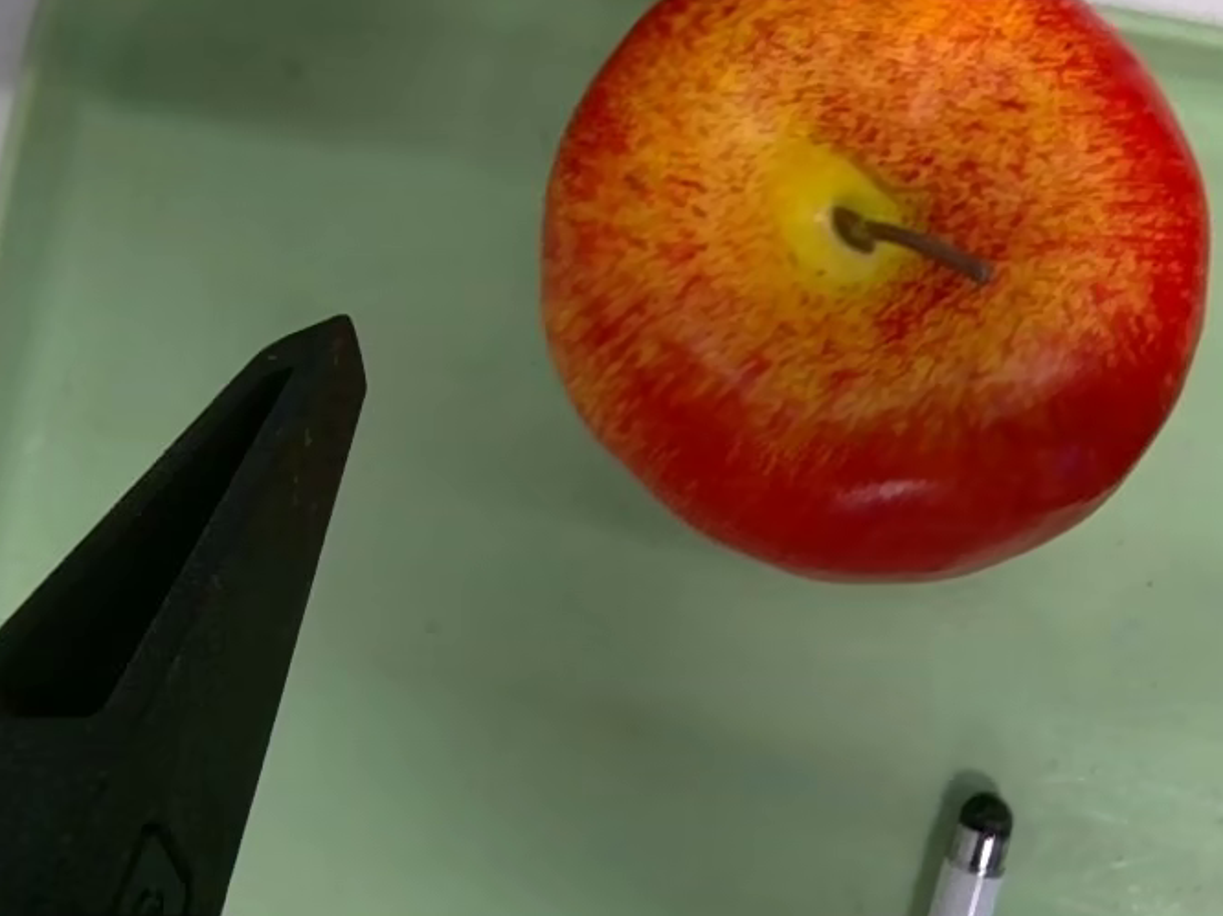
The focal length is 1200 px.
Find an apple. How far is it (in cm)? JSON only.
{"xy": [875, 193], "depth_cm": 13.2}
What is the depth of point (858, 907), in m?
0.194
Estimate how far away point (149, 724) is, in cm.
7.8
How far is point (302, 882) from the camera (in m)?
0.199
